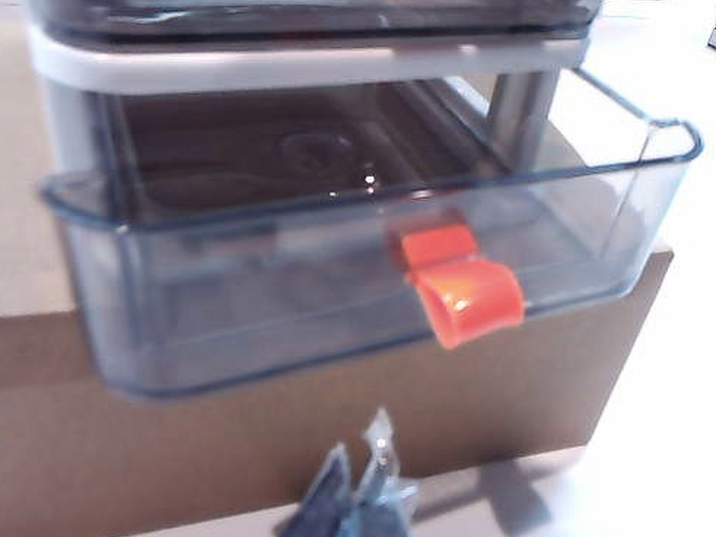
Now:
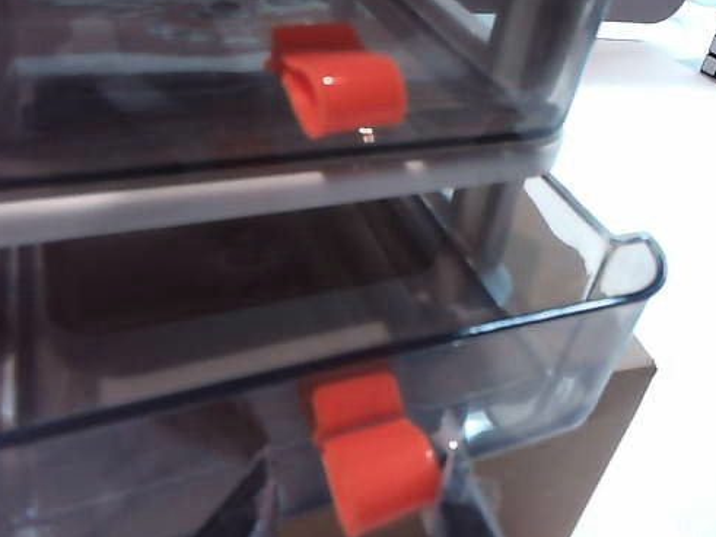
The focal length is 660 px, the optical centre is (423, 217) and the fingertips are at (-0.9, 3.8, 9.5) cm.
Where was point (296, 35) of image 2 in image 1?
out of view
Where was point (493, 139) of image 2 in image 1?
[533, 30]
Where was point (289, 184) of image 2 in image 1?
[366, 58]
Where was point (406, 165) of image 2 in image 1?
[461, 48]
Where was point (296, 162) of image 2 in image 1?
[371, 38]
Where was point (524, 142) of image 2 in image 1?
[558, 35]
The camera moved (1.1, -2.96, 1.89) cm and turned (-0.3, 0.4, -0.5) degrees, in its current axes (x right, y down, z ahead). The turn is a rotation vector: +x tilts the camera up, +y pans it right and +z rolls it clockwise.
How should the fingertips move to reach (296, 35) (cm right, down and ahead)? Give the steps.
Match in image 1: out of view, so can't triangulate
Depth by eye ≈ 10.8 cm
Right of the camera = (x - centre x) × depth / focal length = (296 - 423) × 10.8 / 660 = -2.1 cm
Down from the camera = (y - centre y) × depth / focal length = (35 - 217) × 10.8 / 660 = -3.0 cm
From the fingertips = (right, down, depth) - fingertips = (-2.1, -3.0, 10.8) - (-0.9, 3.8, 9.5) = (-1.2, -6.8, 1.3) cm
Is that point where the fingertips would close? no
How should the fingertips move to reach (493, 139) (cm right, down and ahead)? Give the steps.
Match in image 1: (533, 30)
Lens distortion: small
Corrected for the turn = (533, 30) rotated by (0.3, -0.4, 0.5) degrees = (530, 27)
Disparity in y = 27 - 139 = -112 px
Pixels from centre = 27 - 217 = -190 px
Depth = (focal length × move down - pixels from centre × move ahead) / disparity = (660 × (-2.96) - (-190) × 1.89) / (-112) = (-1953.6 - (-359.1)) / (-112) = -1594.5 / (-112) = 14.2 cm
Right of the camera = (x - centre x) × depth / focal length = (493 - 423) × 14.2 / 660 = 1.5 cm
Down from the camera = (y - centre y) × depth / focal length = (139 - 217) × 14.2 / 660 = -1.7 cm
From the fingertips = (right, down, depth) - fingertips = (1.5, -1.7, 14.2) - (-0.9, 3.8, 9.5) = (2.4, -5.5, 4.7) cm
Is that point where the fingertips would close? no
